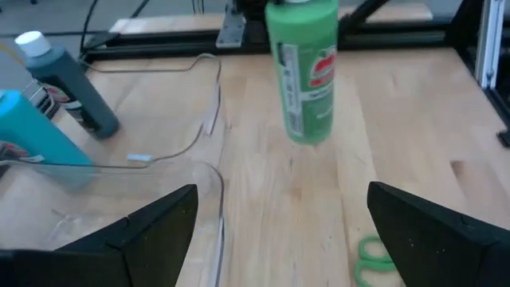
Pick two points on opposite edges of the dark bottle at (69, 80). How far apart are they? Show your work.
Physical span ≈ 5.2 cm
Opposite edges: (52, 97), (82, 69)
Span in the image = √((82 - 52)² + (97 - 69)²) = 41 px
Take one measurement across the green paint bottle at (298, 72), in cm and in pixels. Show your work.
Physical span ≈ 4.4 cm
Opposite edges: (276, 72), (333, 72)
Span in the image = 333 - 276 = 57 px
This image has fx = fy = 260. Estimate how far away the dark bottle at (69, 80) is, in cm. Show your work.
Distance = focal length × physical span / span in the image = 260 × 5.2 / 41 = 33.0 cm
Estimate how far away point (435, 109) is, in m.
0.383
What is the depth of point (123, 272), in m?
0.059
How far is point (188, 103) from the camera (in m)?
0.449
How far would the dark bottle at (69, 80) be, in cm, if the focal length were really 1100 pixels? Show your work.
Distance = focal length × physical span / span in the image = 1100 × 5.2 / 41 = 139.5 cm
